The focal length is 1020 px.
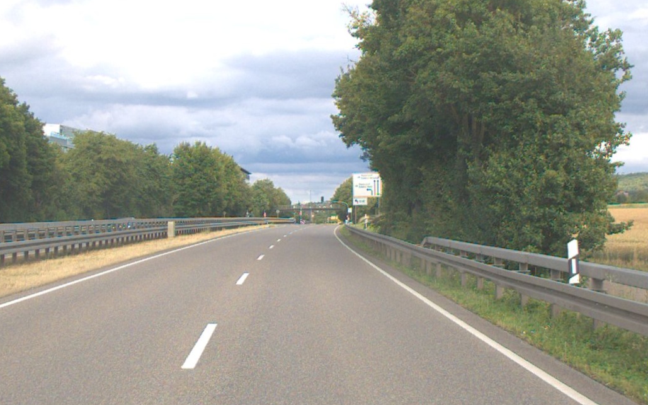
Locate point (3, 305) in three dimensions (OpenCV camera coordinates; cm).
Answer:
(-514, 157, 1613)

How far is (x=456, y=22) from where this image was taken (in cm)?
2798

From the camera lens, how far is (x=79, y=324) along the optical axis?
44.2ft

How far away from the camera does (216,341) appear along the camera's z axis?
12.0 meters

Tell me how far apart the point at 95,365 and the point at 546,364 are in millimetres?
4603

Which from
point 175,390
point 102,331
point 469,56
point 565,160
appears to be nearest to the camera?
point 175,390

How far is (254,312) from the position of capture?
1549cm

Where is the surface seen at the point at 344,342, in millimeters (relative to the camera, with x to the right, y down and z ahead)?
(245, 1584, 12038)

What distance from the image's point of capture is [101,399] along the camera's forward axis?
27.6 feet

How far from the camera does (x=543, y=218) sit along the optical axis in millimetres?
24401

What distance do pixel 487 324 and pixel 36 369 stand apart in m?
6.83

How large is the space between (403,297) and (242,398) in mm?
10168

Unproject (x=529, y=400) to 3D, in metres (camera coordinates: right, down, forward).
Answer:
(1.70, 1.56, 8.43)

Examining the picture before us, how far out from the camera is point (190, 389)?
8813 mm

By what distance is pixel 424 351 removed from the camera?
37.1 feet

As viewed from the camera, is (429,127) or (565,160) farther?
(429,127)

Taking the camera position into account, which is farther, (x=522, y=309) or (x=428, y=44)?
(x=428, y=44)

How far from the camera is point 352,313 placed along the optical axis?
15512 mm

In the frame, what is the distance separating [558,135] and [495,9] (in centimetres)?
607

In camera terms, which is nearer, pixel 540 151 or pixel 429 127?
pixel 540 151

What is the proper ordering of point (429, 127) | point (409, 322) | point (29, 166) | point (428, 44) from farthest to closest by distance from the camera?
point (29, 166), point (429, 127), point (428, 44), point (409, 322)

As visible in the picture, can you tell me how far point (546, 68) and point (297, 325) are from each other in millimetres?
13319

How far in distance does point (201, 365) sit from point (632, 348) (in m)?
4.71
